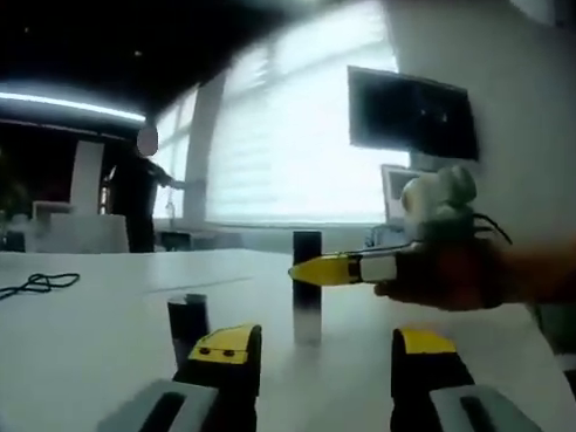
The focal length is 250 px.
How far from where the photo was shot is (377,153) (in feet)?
4.448

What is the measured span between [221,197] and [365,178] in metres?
1.361

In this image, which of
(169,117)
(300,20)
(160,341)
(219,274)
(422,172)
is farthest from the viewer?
(169,117)

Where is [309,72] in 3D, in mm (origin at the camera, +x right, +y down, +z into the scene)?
(143, -1143, 1733)

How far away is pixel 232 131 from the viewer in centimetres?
224.8

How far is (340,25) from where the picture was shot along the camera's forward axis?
1591 mm

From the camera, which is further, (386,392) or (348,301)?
(348,301)

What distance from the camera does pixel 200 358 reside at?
80mm

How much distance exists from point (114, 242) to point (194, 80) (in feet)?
9.457

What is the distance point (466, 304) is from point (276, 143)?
182.0cm

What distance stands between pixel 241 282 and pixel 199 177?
222.5 centimetres

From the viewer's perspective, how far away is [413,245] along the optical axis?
20.0cm

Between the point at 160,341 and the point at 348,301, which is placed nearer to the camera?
the point at 160,341

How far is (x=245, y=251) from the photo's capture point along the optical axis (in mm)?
1198

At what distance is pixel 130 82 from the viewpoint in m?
2.533

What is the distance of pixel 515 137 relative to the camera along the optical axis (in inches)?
31.52

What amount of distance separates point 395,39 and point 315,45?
2.320 ft

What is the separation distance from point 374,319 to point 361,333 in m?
0.057

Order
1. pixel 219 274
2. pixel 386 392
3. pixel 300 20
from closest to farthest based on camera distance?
1. pixel 386 392
2. pixel 219 274
3. pixel 300 20

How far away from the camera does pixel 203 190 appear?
8.076 ft

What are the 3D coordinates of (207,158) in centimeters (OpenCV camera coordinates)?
(-84.8, -59.9, 247.1)

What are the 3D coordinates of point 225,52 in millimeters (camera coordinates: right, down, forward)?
(-863, -2094, 2625)

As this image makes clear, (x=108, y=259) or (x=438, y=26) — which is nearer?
(x=108, y=259)
